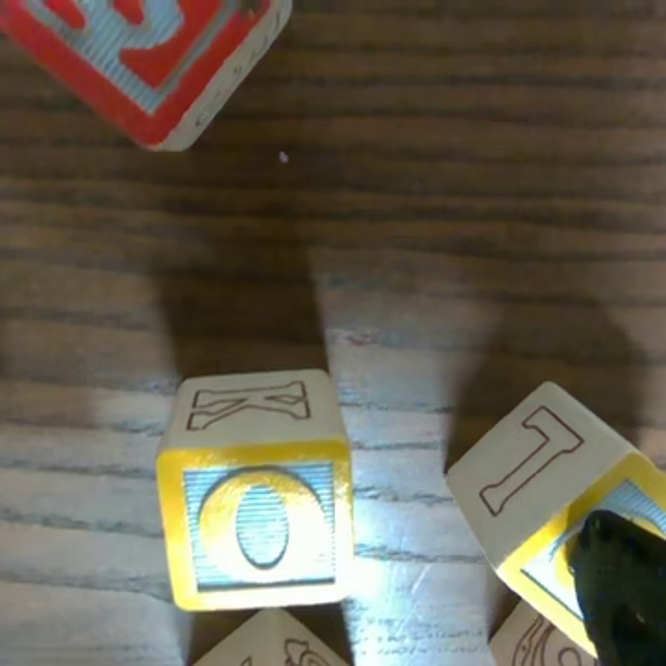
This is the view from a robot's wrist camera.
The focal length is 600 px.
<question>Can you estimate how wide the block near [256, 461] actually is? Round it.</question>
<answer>approximately 3 centimetres</answer>
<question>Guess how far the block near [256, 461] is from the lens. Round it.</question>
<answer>approximately 9 centimetres</answer>
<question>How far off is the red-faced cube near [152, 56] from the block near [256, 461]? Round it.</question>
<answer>approximately 6 centimetres</answer>
